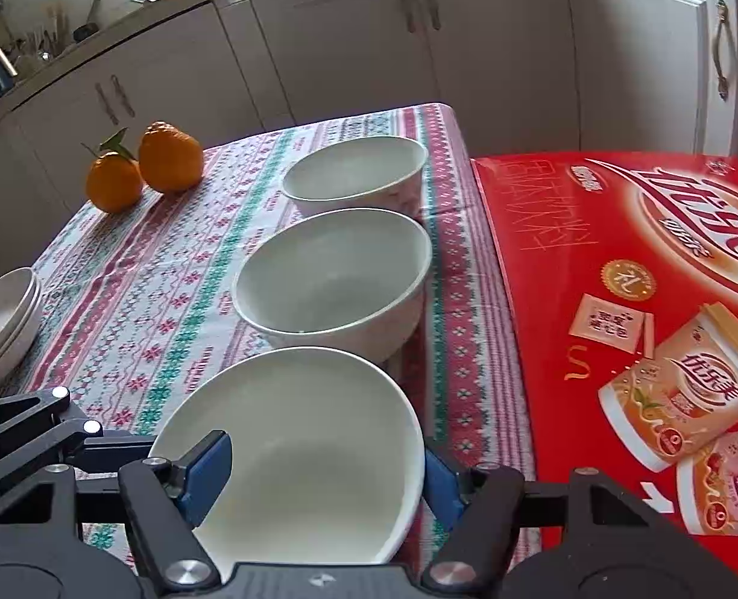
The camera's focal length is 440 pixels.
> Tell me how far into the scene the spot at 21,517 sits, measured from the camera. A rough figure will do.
Looks like 6 cm.
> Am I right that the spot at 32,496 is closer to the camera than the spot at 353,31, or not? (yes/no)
yes
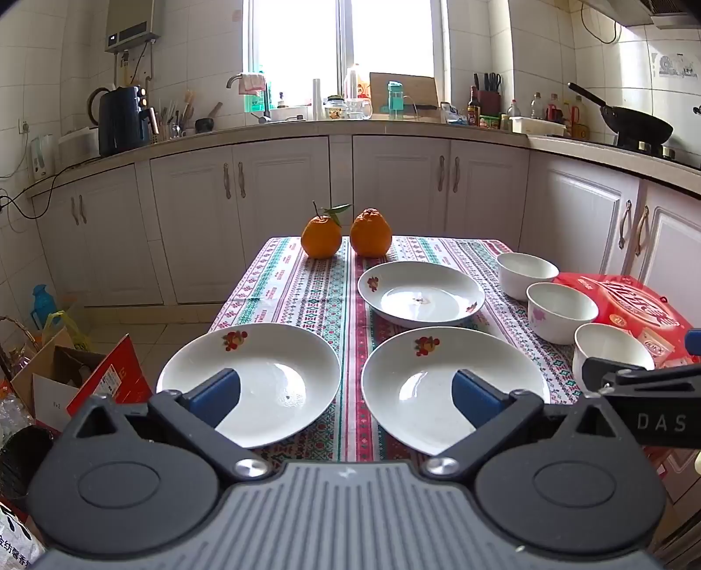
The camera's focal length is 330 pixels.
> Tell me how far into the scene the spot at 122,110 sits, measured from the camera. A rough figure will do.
Looks like 97 cm.
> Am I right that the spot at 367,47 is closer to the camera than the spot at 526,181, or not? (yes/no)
no
